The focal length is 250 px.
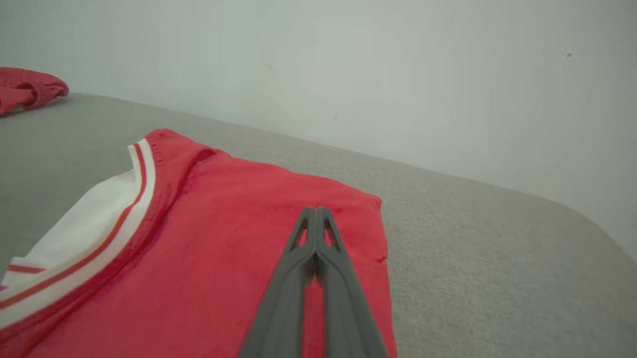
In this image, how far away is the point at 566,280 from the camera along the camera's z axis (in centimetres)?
21.2

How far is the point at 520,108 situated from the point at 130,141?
2.130 ft

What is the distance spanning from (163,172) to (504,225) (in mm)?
342

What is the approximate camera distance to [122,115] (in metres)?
0.405

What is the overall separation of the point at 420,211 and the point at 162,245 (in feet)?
0.781

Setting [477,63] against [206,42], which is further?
[206,42]

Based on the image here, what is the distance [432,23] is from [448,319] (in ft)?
1.567

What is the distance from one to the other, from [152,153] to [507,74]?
561 millimetres

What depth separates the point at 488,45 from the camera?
414mm

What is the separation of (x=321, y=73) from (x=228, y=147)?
29.5cm

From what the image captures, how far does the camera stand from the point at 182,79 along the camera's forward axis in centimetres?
59.8

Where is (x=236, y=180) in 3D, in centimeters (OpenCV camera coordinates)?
(-6.3, -1.3, 19.7)

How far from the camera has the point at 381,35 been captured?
449 millimetres

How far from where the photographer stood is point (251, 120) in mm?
606

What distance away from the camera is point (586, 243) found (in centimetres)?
27.1

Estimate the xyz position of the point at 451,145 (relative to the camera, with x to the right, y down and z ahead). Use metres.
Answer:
(0.289, -0.107, 0.514)

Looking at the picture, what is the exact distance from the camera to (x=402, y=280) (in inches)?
7.39

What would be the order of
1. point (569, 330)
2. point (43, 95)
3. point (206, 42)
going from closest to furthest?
1. point (569, 330)
2. point (43, 95)
3. point (206, 42)

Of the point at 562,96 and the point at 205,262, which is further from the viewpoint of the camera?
the point at 562,96

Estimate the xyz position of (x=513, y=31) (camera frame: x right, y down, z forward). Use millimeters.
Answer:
(335, -278, 393)

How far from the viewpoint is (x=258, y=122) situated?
60.4 cm

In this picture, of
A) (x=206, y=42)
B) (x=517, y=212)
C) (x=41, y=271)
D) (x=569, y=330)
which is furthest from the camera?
(x=206, y=42)

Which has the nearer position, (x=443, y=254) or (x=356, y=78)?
(x=443, y=254)
